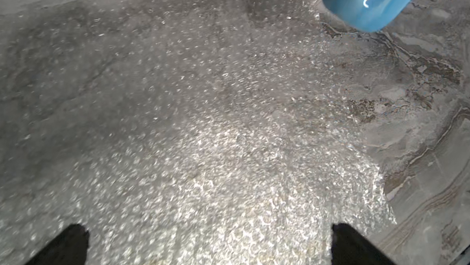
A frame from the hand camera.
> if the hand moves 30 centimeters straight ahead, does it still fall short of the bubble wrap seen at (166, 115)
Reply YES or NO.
NO.
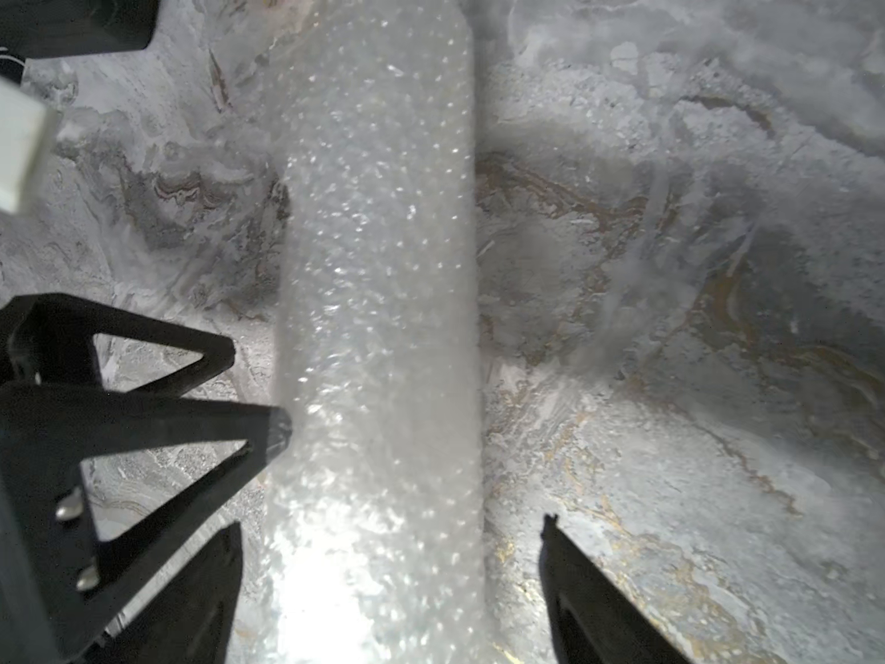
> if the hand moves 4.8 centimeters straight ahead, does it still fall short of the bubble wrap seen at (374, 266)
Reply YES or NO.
YES.
